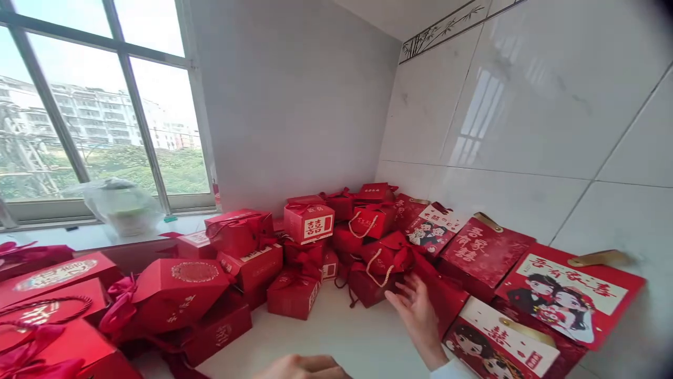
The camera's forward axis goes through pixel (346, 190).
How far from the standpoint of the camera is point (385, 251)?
1.262ft

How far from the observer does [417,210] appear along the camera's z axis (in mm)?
512

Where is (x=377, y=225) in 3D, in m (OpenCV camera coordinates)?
(0.079, 0.122, 0.431)

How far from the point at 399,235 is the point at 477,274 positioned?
179mm

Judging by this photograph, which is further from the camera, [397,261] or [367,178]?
[367,178]

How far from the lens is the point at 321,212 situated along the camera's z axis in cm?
39.7

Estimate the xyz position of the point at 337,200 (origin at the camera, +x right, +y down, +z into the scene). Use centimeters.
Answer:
(-3.0, 4.4, 50.1)

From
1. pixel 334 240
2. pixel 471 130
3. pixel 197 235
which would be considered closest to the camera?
pixel 197 235

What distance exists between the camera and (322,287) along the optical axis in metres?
0.476

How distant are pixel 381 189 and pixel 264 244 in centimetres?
37.2

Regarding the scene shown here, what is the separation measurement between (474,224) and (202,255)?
619 mm

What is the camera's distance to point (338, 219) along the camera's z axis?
507mm

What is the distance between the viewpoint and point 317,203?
418 millimetres

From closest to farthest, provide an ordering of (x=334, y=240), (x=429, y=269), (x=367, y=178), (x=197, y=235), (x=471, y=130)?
(x=429, y=269) → (x=197, y=235) → (x=334, y=240) → (x=367, y=178) → (x=471, y=130)

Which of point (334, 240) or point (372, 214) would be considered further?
point (334, 240)

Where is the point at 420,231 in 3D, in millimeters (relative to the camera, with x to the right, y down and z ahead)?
(203, 153, 462)

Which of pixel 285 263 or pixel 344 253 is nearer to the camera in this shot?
pixel 285 263

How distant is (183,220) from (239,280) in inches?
15.17

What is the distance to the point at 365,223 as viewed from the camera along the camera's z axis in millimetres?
451

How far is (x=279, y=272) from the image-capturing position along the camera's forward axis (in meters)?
0.409

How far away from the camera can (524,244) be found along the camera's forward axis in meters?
0.328

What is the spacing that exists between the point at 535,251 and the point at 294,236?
486 mm

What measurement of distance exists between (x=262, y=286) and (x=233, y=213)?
0.767 feet
